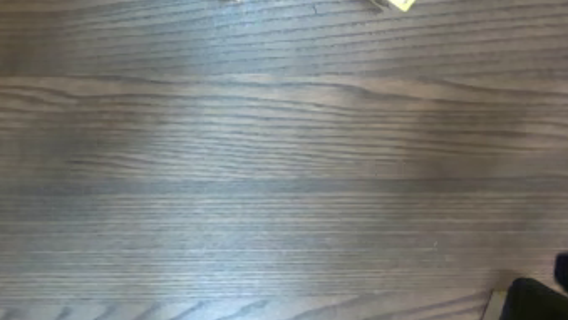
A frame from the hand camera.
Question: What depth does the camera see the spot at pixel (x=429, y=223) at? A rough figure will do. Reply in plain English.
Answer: About 42 cm from the camera.

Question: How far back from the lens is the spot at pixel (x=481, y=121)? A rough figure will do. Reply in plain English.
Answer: 41 cm, roughly.

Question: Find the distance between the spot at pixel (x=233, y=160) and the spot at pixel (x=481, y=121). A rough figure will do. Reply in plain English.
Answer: They're about 18 cm apart.

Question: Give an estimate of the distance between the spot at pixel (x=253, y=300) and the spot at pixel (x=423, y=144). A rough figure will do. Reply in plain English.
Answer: approx 17 cm

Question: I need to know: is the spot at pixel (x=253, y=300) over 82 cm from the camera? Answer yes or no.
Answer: no

